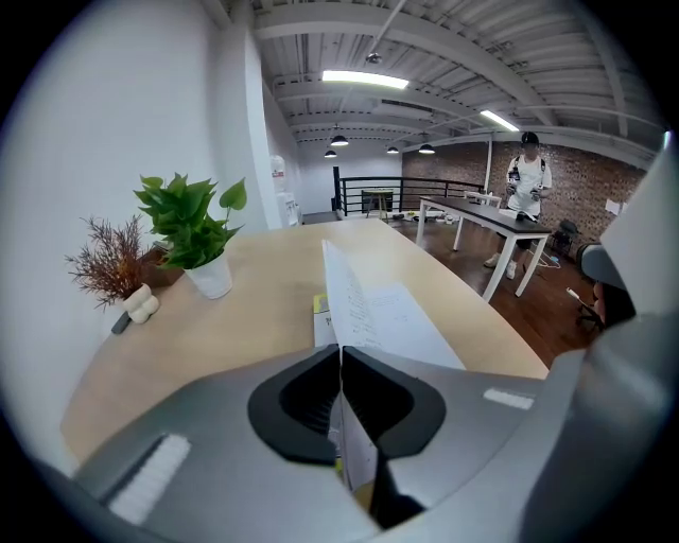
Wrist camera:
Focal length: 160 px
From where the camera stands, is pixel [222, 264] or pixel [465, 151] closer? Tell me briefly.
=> Pixel [222, 264] is closer to the camera.
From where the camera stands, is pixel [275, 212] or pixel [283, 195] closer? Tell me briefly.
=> Pixel [275, 212] is closer to the camera.
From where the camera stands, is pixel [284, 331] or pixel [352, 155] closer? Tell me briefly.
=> Pixel [284, 331] is closer to the camera.
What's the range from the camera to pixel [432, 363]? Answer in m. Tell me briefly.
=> 0.17 metres, roughly.
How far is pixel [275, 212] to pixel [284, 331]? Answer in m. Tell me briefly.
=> About 1.54 metres, straight-line.
